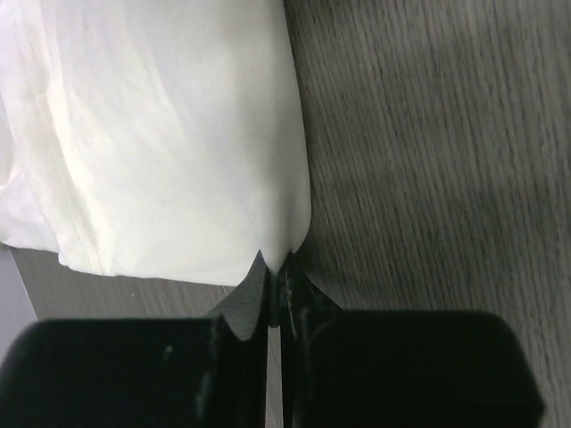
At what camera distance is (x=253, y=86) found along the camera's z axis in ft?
0.41

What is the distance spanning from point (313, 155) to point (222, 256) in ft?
0.22

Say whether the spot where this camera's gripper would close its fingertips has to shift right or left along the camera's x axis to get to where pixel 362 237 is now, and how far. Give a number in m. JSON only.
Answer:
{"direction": "right", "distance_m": 0.031}

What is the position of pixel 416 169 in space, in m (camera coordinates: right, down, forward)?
(0.041, -0.015, 0.111)

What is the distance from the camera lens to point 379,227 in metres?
0.12

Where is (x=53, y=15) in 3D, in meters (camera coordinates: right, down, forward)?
(-0.121, -0.104, 0.179)

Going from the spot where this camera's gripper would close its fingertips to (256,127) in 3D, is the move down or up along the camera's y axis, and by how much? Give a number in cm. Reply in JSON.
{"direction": "up", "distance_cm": 5.1}

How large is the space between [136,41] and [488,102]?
0.14 m

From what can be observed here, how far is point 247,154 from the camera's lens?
0.13m

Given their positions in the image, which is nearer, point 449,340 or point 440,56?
point 449,340

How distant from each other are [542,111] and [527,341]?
68 mm

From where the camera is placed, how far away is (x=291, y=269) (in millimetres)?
120

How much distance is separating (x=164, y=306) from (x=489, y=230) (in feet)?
0.65

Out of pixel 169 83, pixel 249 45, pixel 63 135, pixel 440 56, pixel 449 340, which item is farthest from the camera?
pixel 63 135

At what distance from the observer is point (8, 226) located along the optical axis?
325 mm

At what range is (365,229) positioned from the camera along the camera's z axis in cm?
12.8

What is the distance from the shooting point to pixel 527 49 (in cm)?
8.6

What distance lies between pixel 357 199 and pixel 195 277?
0.10 metres

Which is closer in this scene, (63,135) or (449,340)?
(449,340)

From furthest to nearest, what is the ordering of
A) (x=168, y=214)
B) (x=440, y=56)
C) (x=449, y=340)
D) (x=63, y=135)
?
(x=63, y=135), (x=168, y=214), (x=440, y=56), (x=449, y=340)

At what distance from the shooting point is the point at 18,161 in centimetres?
28.2

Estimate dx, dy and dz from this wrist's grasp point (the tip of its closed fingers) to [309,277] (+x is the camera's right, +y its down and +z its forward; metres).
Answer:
(0.013, 0.008, 0.000)

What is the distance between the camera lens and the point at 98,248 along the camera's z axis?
224mm

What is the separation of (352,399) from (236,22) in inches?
4.97

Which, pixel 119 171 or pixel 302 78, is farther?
pixel 119 171

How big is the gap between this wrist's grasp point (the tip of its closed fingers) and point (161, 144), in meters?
0.08

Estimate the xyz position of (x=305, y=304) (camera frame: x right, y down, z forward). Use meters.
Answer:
(0.005, 0.022, 0.089)
